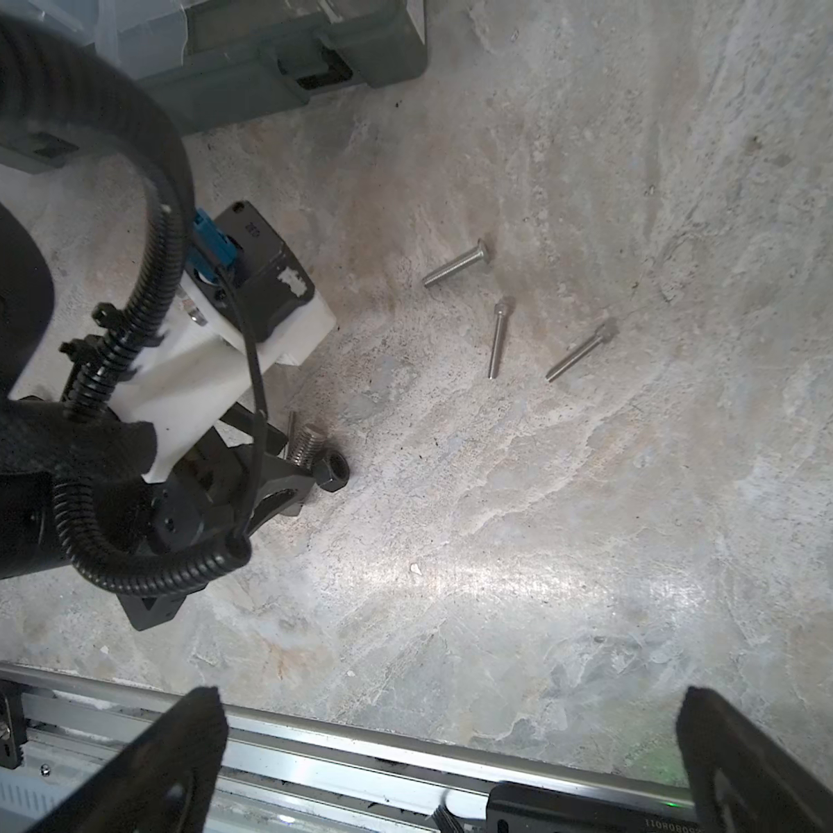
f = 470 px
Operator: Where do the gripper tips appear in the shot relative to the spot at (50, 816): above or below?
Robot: above
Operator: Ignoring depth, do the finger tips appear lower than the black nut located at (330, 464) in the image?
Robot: yep
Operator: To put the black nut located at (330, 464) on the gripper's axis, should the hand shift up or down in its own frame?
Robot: down
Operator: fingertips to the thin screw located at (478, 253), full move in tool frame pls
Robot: 0.7 inches to the right; 2.5 inches up; 7.3 inches forward
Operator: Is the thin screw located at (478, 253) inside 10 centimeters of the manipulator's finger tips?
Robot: nope
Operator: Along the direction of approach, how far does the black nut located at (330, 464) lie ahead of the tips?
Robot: 6.8 inches
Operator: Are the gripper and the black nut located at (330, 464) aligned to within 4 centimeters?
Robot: nope
